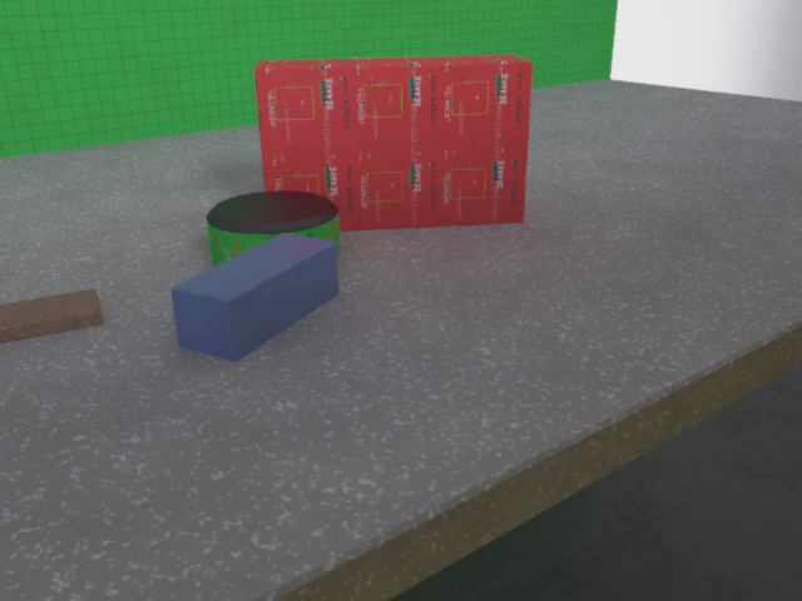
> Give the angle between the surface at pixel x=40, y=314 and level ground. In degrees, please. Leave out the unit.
1
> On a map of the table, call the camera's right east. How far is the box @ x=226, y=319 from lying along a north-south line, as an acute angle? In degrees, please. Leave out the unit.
28
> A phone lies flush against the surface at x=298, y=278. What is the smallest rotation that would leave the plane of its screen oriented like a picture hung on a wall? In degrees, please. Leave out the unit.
0
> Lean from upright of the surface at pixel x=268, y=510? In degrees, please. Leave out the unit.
90
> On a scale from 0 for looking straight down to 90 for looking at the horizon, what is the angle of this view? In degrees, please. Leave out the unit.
66
